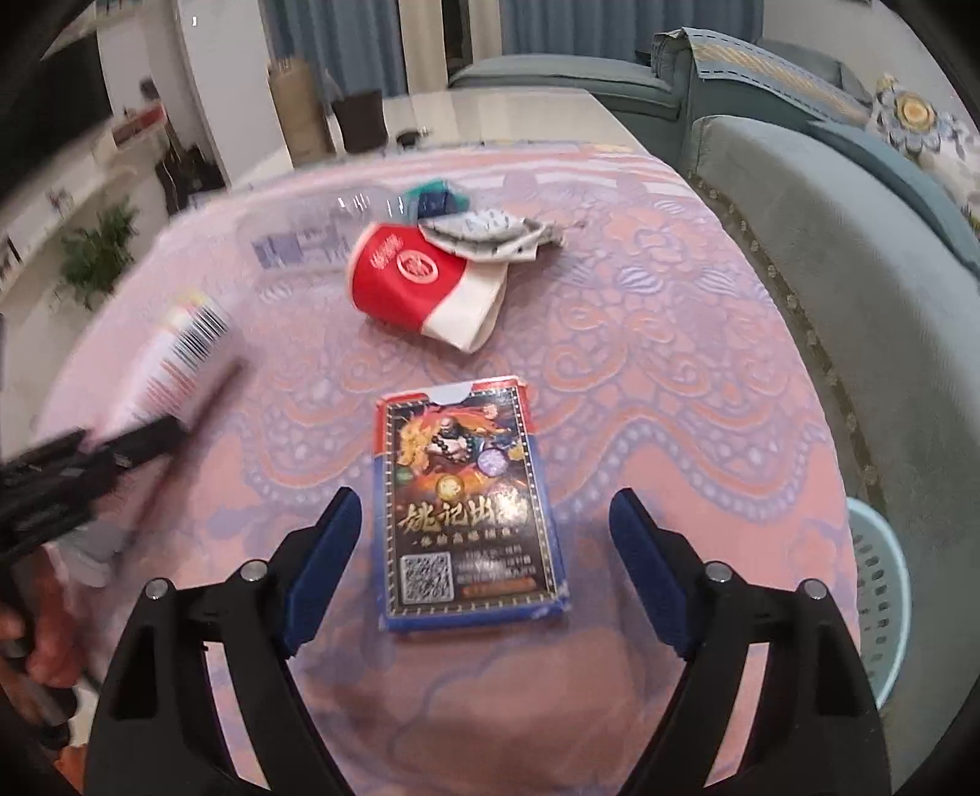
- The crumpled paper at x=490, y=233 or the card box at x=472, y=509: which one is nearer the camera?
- The card box
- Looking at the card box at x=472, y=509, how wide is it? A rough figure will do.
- 6 centimetres
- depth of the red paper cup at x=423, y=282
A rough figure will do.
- 17 centimetres
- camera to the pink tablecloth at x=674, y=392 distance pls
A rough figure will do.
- 16 centimetres
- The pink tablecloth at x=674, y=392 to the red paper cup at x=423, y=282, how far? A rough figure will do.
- 13 centimetres
